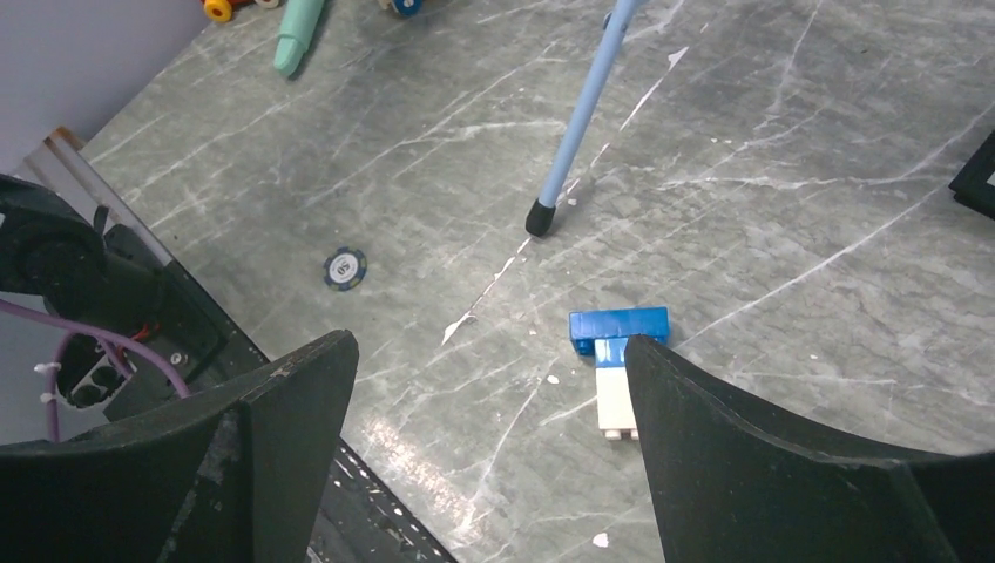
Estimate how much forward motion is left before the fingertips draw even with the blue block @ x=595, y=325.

About 11.3cm.

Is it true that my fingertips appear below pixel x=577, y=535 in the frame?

No.

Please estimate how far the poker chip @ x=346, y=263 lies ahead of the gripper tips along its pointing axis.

About 20.9cm.

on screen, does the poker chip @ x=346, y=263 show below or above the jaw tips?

Above.

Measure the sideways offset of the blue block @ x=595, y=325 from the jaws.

6.4cm right.

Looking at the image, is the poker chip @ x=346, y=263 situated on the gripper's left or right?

Left.

